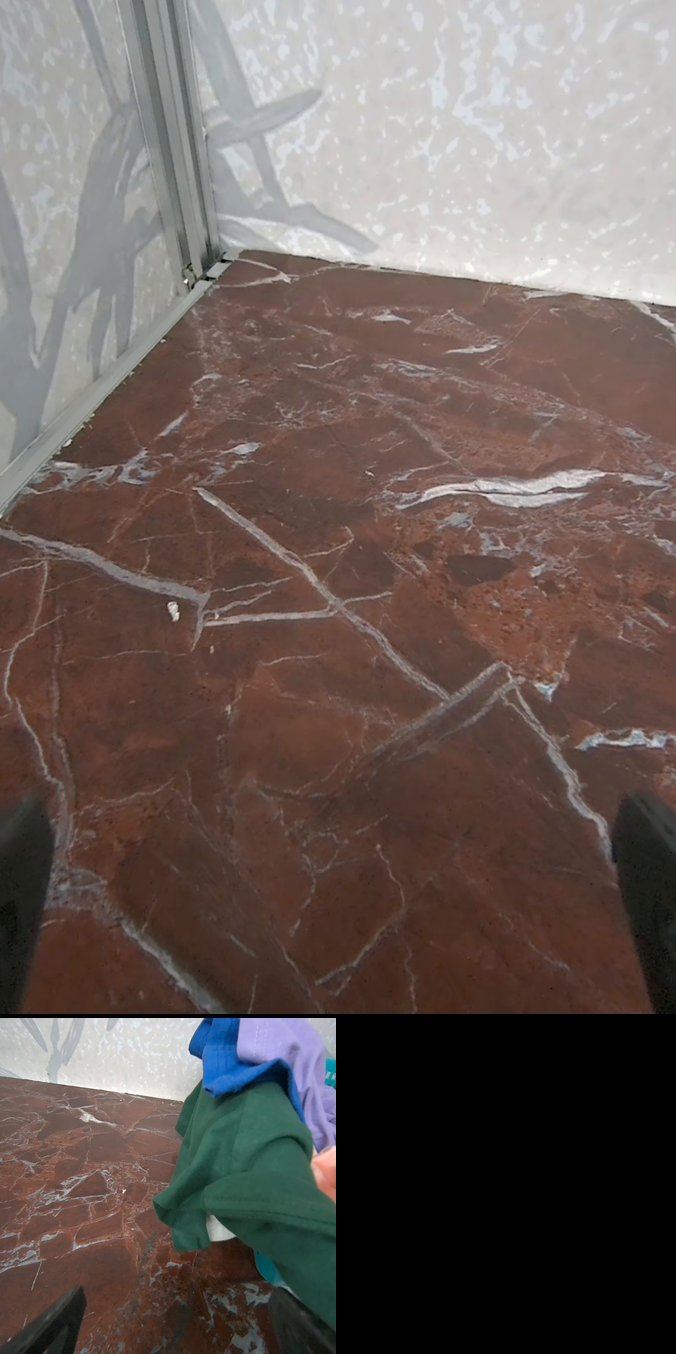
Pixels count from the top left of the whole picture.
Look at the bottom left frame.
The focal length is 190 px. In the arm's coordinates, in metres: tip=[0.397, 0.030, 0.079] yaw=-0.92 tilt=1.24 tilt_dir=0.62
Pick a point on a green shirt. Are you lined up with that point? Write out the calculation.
Green shirt: at (247, 1163)
Spot straight below the gripper: (163, 1326)
Offset right in the image ≈ 0.039 m
Offset up in the image ≈ 0.053 m
Image right, in the arm's axes = (cos(yaw), sin(yaw)) = (cos(-0.92), sin(-0.92)) = (0.606, -0.796)
Image up, in the arm's axes = (-sin(yaw), cos(yaw)) = (0.796, 0.606)
Move = offset right × image right + offset up × image up = 0.039 × (0.606, -0.796) + 0.053 × (0.796, 0.606) = (0.066, 0.001) m
Target = tip + move = (0.397, 0.030) + (0.066, 0.001) = (0.463, 0.031) m
Distance to move = √(0.066² + 0.001²) = 0.066 m
Lined up (within 0.02 m)? 0.066 ≥ 0.02, so no
